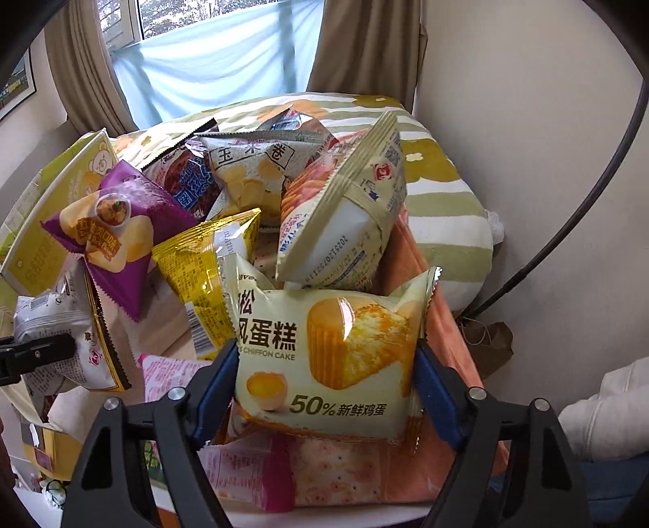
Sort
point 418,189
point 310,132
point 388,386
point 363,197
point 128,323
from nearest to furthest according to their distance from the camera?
point 388,386 < point 363,197 < point 128,323 < point 310,132 < point 418,189

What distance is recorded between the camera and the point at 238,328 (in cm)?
9.8

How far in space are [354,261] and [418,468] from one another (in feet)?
0.398

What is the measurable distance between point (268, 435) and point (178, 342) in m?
0.107

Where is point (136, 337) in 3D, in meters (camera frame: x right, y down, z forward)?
(-0.145, 0.047, 0.147)

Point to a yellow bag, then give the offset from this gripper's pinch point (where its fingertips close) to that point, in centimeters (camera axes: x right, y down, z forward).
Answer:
[207,268], offset (-7.2, -4.1, 1.0)

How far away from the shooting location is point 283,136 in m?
0.192

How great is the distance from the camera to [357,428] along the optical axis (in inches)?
3.48

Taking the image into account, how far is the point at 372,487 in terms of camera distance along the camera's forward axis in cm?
11.1

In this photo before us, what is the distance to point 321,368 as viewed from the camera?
0.294 ft

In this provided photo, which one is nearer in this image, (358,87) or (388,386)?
(388,386)

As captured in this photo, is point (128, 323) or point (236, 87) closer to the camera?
point (128, 323)

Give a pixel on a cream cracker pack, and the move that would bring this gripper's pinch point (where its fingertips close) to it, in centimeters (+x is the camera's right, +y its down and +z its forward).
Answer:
(345, 228), offset (0.8, -5.9, -1.7)

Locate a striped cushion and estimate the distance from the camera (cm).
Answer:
(446, 203), 50.3 cm

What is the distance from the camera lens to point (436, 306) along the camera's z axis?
0.418ft

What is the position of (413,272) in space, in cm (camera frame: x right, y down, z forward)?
(5.5, -0.2, 14.7)

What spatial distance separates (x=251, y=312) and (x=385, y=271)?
0.102 metres

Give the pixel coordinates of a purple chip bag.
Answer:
(110,244)

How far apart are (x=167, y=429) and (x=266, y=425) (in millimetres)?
47

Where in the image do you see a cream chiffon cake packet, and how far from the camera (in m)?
(333, 337), 0.091 m

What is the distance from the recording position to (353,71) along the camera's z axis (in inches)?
38.85

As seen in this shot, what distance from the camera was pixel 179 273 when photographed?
0.461 ft
